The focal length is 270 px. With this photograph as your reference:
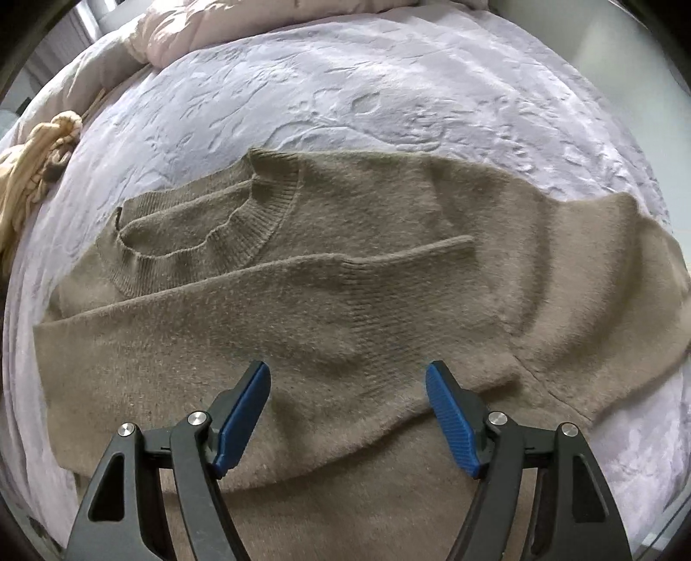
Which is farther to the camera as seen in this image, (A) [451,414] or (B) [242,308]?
(B) [242,308]

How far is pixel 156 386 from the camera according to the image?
0.401 feet

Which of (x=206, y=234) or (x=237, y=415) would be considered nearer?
(x=237, y=415)

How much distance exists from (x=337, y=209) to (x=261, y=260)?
5.0 centimetres

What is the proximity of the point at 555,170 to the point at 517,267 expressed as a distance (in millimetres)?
100

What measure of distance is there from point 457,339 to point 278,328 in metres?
0.087

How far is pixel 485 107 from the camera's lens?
15.4 centimetres

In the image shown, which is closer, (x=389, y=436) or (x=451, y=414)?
(x=451, y=414)

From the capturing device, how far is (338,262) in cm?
13.2

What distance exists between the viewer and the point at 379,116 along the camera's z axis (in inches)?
6.26

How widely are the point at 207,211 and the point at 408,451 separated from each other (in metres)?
0.176

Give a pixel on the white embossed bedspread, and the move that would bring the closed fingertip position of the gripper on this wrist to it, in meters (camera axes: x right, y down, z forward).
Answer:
(388, 86), offset (0.034, -0.201, 0.035)

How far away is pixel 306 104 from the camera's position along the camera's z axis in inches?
6.52

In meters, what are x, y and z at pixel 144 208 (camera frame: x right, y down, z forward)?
(-0.149, -0.063, 0.148)

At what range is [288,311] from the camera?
12.9 centimetres

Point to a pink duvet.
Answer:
(181, 30)

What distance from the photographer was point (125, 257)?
0.139m

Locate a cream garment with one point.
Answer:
(30, 181)

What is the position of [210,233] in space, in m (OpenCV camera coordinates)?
(-0.083, -0.036, 0.143)

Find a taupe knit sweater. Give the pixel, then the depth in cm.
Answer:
(354, 276), 12.9 cm

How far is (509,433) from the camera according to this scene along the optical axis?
6.2 centimetres
